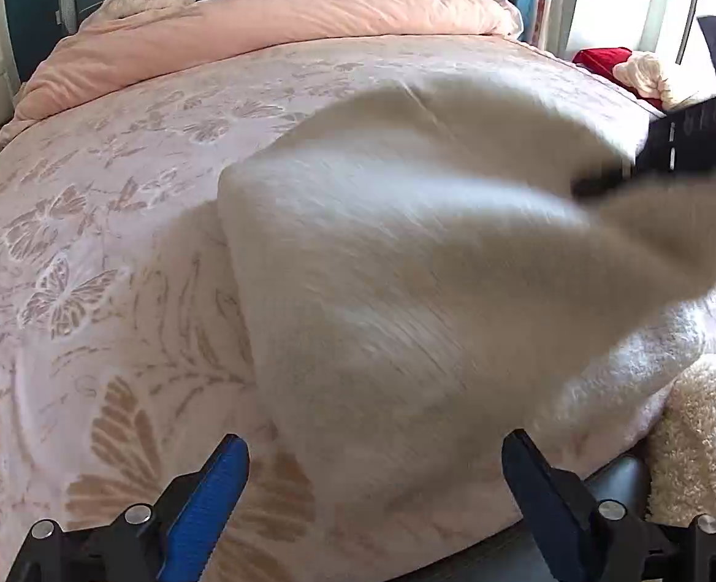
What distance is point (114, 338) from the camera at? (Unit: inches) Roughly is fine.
8
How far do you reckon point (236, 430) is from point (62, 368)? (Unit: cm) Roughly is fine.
14
